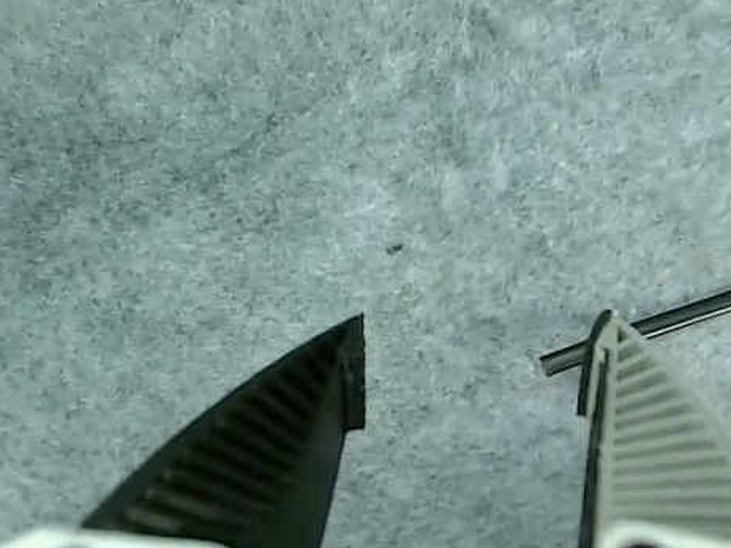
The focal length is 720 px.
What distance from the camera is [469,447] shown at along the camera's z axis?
214 millimetres

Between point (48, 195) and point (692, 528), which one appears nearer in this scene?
point (692, 528)

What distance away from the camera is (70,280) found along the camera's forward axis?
7.61 inches

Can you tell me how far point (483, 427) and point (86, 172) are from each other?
0.421ft

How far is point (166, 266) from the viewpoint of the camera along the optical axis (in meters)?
0.19

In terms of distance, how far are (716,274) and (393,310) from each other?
0.08 metres

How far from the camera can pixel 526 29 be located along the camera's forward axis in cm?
15.7

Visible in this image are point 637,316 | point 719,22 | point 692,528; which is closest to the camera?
point 692,528

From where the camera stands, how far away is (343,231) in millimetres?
183

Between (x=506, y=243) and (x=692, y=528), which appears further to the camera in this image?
(x=506, y=243)

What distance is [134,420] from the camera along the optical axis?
213 millimetres

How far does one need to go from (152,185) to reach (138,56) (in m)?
0.03

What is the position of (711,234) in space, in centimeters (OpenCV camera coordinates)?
(8.7, -1.0, 17.9)

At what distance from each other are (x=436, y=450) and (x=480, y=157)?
9.2 centimetres

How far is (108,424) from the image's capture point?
0.21 m

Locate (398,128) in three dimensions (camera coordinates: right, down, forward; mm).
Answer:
(8, -35, 169)

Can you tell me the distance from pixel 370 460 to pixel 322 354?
0.344 feet

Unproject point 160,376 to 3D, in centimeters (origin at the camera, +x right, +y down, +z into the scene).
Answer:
(-5.8, 2.9, 20.6)

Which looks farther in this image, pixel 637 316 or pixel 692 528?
pixel 637 316

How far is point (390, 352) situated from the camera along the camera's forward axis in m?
0.20

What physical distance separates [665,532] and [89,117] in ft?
0.49

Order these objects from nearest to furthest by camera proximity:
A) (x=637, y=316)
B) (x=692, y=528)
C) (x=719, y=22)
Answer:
(x=692, y=528) < (x=719, y=22) < (x=637, y=316)

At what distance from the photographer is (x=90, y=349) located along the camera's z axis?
0.666ft
